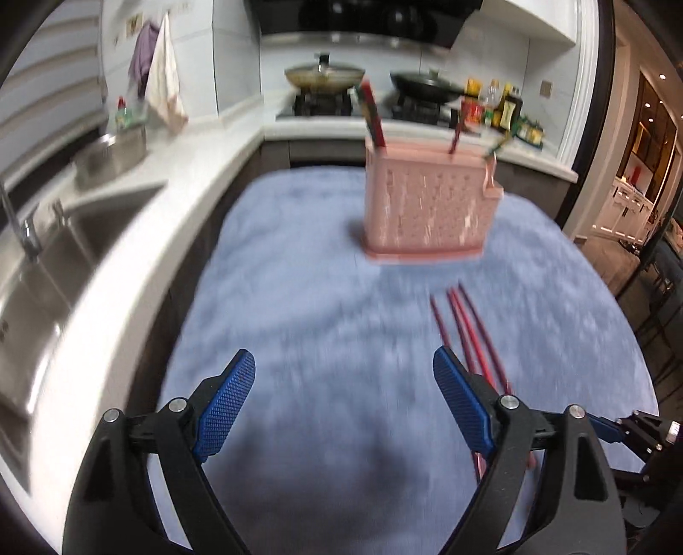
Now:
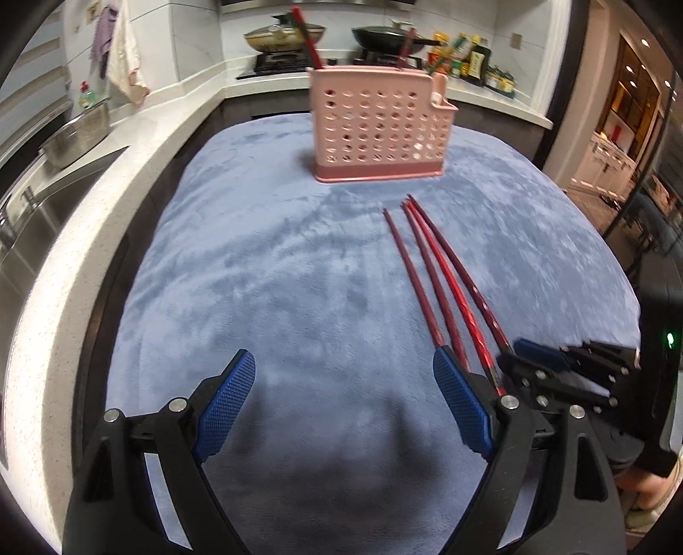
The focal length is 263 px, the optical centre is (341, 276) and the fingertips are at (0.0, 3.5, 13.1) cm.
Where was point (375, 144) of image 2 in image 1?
[426, 227]
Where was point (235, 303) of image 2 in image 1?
[295, 391]
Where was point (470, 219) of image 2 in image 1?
[505, 307]
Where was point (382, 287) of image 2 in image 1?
[428, 380]
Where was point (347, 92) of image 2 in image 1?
[405, 175]
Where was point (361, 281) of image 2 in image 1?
[410, 374]
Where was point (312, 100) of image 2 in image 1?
[371, 177]
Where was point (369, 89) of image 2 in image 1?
[426, 173]
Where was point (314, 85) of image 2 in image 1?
[376, 167]
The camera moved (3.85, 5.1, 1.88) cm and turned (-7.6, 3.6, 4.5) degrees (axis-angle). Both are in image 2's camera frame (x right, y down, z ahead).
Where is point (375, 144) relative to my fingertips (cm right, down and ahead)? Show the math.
Match in image 1: (426, 227)
Lens distortion: too large to triangulate
Depth by eye ≈ 28.6 cm
Right of the camera ≈ 4.0 cm
Down from the camera ≈ -15.9 cm
Offset = (right, down, depth) - fingertips = (4.0, -15.9, 28.6) - (0.0, 3.5, 13.1) = (4.0, -19.4, 15.5) cm
If I closed now, would that point be between the fingertips? no
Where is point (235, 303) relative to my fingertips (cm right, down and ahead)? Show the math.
Match in image 1: (295, 391)
Lens distortion: small
Corrected for the turn = (295, 391) rotated by (7.6, -3.6, -4.5) degrees = (288, 356)
Disparity in x = 288 - 235 = 53 px
Pixels from centre = 288 - 341 = -53 px
Depth = (focal length · move right - pixels from centre · move ahead) / disparity = (263 · 3.85 - (-53) · 1.88) / 53 = (1012.55 - (-99.64)) / 53 = 1112.19 / 53 = 21.0 cm
Right of the camera ≈ -9.0 cm
Down from the camera ≈ 2.3 cm
Offset = (right, down, depth) - fingertips = (-9.0, 2.3, 21.0) - (0.0, 3.5, 13.1) = (-9.0, -1.2, 7.9) cm
If I closed now, would that point be between the fingertips? no
